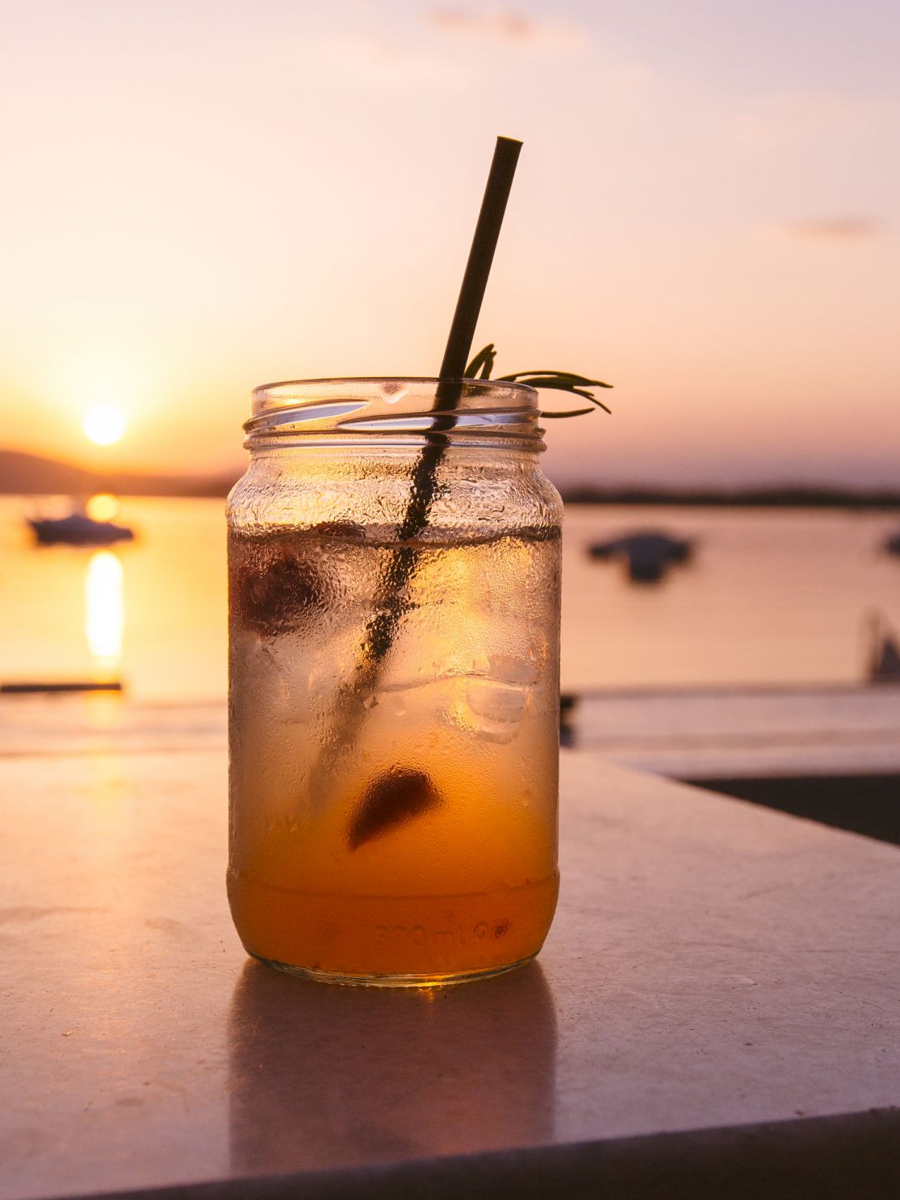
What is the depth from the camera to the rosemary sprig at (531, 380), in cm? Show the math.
Edges: (468, 363), (611, 411)
True span across the view ≈ 3.2 cm
Span in pixels = √((611 - 468)² + (411 - 363)²) = 151 px
Focal length ≈ 1580 px
Distance from the camera = focal length · true span / span in pixels = 1580 · 3.2 / 151 = 33.5 cm
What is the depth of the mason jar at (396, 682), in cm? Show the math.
Edges: (392, 380), (392, 985)
True span across the view ≈ 12.4 cm
Span in pixels = 985 - 380 = 605 px
Distance from the camera = focal length · true span / span in pixels = 1580 · 12.4 / 605 = 32.4 cm
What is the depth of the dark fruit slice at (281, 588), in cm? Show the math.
Edges: (231, 593), (330, 593)
True span across the view ≈ 2.1 cm
Span in pixels = 330 - 231 = 99 px
Distance from the camera = focal length · true span / span in pixels = 1580 · 2.1 / 99 = 33.5 cm
